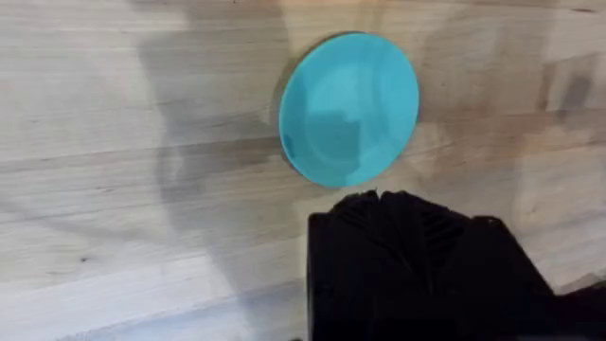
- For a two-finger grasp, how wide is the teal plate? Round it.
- 11 cm or so.
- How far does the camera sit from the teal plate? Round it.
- The camera is 26 cm from the teal plate.
